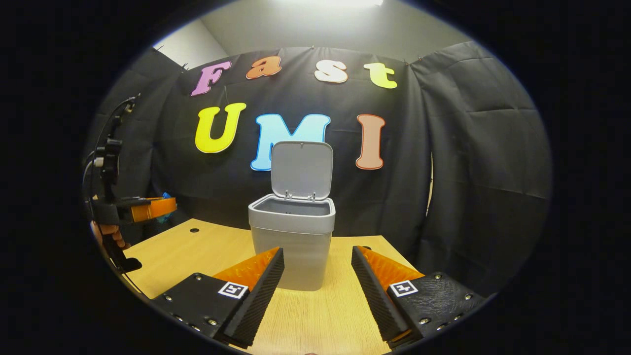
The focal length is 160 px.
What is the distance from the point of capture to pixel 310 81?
67.0 centimetres

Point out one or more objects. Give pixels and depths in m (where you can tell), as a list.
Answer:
- table (315, 315)
- bin (291, 224): 0.308 m

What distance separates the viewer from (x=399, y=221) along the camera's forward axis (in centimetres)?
78.4

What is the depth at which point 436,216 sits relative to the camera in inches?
24.91

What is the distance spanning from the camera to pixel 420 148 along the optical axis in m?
0.699

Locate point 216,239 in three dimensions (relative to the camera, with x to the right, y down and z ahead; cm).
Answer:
(-47.4, 30.4, 57.6)

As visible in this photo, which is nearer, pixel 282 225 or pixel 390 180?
pixel 282 225

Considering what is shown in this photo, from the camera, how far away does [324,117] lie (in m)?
0.680

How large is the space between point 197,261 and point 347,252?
2.003ft

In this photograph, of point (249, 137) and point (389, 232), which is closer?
point (249, 137)

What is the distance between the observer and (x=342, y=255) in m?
0.580

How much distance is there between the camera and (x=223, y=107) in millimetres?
651

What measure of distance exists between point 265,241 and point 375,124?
0.745 metres

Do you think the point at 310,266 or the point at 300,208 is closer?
the point at 310,266

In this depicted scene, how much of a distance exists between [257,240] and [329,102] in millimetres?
731

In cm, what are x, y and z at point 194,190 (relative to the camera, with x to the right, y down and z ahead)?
(-69.8, 5.0, 68.6)

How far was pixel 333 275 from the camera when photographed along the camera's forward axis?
0.431 m

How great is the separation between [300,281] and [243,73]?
3.827 ft
